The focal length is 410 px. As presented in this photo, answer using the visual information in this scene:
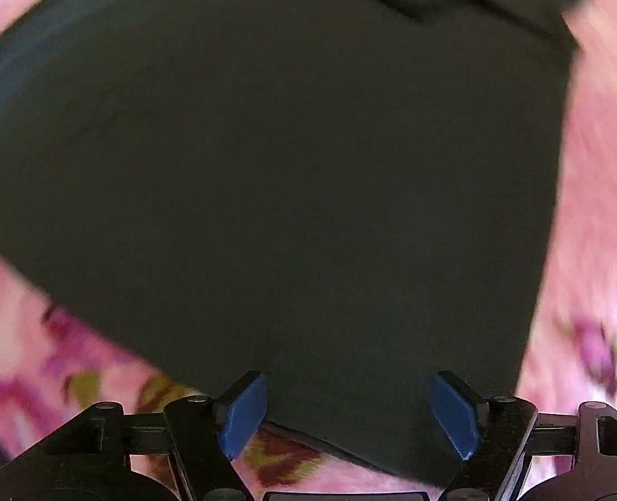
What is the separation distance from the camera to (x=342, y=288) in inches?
7.35

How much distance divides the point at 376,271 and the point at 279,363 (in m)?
0.061

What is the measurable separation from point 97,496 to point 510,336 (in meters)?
0.184

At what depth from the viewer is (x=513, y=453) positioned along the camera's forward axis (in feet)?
0.213

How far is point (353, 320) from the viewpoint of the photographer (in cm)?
18.2

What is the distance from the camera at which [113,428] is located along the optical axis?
78mm

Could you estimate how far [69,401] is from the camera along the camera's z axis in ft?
0.561

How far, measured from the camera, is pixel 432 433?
6.40 inches

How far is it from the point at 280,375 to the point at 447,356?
76 mm

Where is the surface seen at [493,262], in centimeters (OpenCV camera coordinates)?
(9.2, 0.5, 19.1)

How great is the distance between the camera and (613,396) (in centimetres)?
16.6

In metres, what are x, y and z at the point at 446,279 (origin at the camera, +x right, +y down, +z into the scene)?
(0.066, 0.014, 0.187)

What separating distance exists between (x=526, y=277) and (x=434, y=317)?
5.7cm

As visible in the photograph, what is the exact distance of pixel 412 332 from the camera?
179 millimetres

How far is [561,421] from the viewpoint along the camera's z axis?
0.078 meters

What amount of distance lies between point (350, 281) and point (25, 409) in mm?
186

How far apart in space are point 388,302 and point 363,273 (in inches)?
0.70

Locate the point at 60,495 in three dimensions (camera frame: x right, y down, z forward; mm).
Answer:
(-42, 39, 49)
